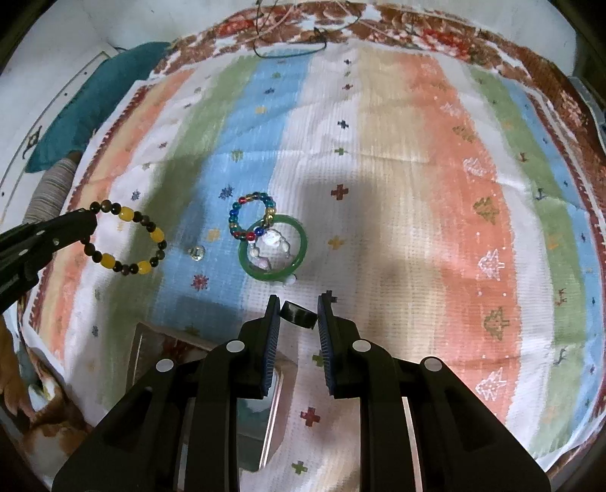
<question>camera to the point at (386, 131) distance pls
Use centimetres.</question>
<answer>27.6 cm.</answer>
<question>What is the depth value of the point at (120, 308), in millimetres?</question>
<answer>235 mm.</answer>
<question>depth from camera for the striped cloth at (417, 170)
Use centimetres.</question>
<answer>24.7 cm.</answer>
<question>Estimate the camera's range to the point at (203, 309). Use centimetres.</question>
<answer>23.0 cm.</answer>
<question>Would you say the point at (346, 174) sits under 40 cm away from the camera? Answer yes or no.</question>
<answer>Yes.</answer>
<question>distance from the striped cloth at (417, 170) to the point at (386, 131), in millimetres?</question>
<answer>75 mm.</answer>
